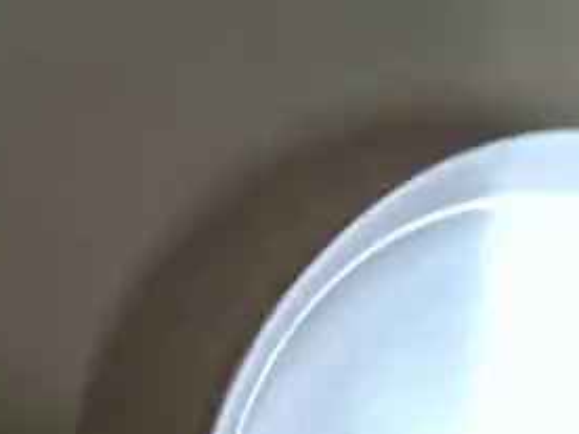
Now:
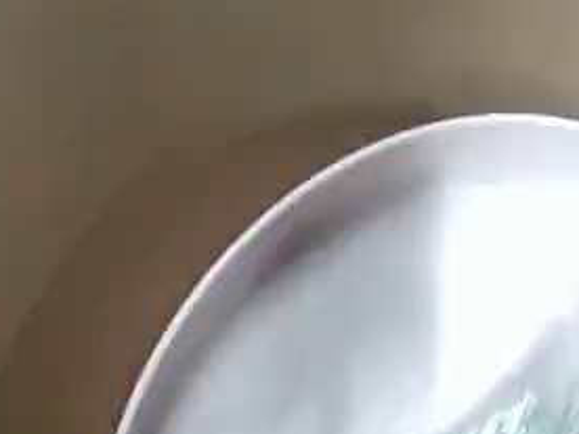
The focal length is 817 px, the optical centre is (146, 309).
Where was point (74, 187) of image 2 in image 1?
[244, 258]
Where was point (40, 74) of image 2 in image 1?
[221, 162]
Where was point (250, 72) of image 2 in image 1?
[393, 160]
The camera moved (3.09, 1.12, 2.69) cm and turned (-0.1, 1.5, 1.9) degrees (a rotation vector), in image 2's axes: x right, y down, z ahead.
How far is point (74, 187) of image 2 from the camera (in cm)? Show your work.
Same point in image 1: (244, 258)
Lens distortion: small
Corrected for the turn = (244, 258) rotated by (0.1, -1.5, -1.9) degrees = (221, 254)
Shift in x = 221 - 74 = 147 px
Pixels from centre = 221 - 146 = 75 px
Depth = (focal length * move right - pixels from centre * move ahead) / shift = (817 * 3.09 - 75 * 2.69) / 147 = (2524.53 - 201.75) / 147 = 2322.78 / 147 = 15.8 cm
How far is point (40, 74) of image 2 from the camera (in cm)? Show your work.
Same point in image 1: (221, 162)
Lens distortion: small
Corrected for the turn = (221, 162) rotated by (0.1, -1.5, -1.9) degrees = (195, 159)
Shift in x = 195 - 40 = 155 px
Pixels from centre = 195 - 146 = 49 px
Depth = (focal length * move right - pixels from centre * move ahead) / shift = (817 * 3.09 - 49 * 2.69) / 155 = (2524.53 - 131.81) / 155 = 2392.72 / 155 = 15.4 cm
